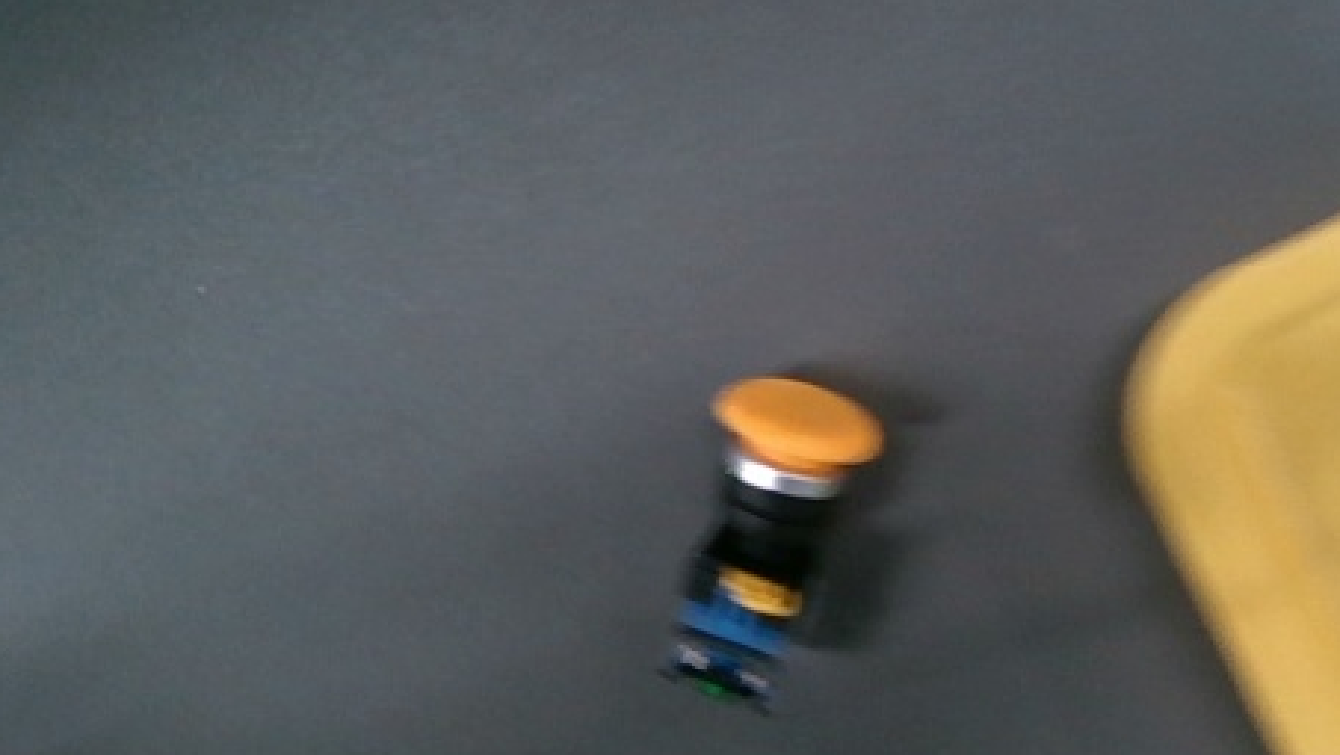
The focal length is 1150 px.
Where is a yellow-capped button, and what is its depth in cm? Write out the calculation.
Pixel: (794, 424)
Edge pixels: (726, 426), (880, 426)
Span in the image = 880 - 726 = 154 px
True span ≈ 3.8 cm
Distance from the camera = focal length * true span / span in the image = 1150 * 3.8 / 154 = 28.4 cm
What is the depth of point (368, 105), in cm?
29.3
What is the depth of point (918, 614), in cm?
31.0
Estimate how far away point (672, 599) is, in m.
0.321
